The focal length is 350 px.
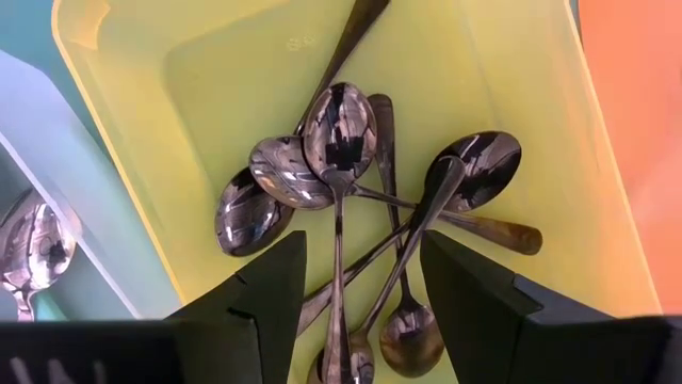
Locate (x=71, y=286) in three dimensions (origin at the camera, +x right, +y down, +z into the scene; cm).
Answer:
(-14.7, 5.2, 18.9)

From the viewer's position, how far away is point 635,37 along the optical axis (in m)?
0.199

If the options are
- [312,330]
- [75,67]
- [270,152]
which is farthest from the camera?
[312,330]

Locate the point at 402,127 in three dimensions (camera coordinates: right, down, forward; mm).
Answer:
(35, -36, 195)

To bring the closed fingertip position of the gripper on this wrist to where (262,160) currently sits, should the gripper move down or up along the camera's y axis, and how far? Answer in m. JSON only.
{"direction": "up", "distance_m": 0.034}

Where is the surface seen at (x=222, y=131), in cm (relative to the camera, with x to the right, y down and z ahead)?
(-6.4, -3.3, 18.9)

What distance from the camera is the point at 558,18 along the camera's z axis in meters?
0.138

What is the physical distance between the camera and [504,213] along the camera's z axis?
20.3cm

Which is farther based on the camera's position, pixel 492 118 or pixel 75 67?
pixel 492 118

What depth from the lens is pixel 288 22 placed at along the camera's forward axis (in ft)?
0.610

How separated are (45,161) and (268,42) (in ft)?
0.380

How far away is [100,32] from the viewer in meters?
0.141

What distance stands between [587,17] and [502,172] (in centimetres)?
10.8

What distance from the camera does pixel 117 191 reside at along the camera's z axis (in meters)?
0.186

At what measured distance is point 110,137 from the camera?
0.129 m

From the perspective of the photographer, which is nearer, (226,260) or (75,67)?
(75,67)

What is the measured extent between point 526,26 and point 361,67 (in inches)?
3.18

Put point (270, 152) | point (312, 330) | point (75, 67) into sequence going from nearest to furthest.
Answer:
point (75, 67) → point (270, 152) → point (312, 330)

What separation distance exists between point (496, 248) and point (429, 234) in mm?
122

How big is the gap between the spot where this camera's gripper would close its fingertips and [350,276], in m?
0.093

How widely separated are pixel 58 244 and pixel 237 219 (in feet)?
0.332

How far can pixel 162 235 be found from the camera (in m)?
0.137

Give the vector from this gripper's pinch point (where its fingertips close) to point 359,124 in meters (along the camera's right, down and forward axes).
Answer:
(-0.001, -0.049, 0.050)

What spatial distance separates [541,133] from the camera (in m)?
0.174

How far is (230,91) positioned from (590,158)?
178 millimetres

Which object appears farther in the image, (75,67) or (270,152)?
(270,152)

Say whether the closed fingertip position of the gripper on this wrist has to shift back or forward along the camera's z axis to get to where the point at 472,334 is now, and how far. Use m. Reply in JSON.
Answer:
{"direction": "back", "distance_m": 0.032}
